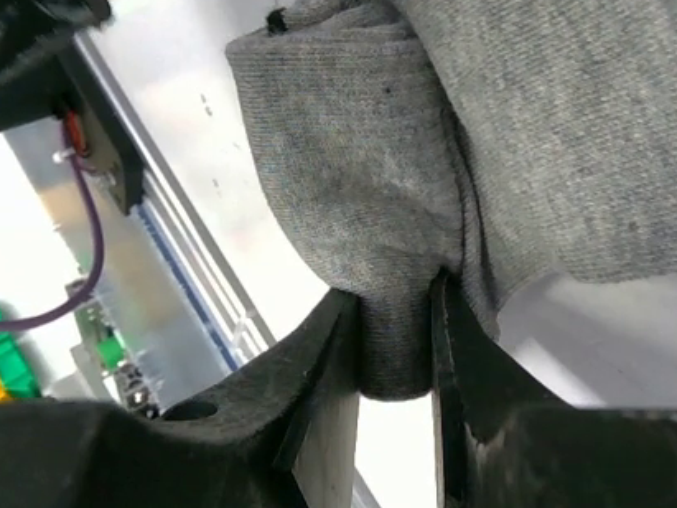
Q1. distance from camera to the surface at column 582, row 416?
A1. 0.033 meters

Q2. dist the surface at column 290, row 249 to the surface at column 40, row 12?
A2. 0.163 meters

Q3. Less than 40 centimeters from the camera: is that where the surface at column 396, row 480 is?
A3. yes

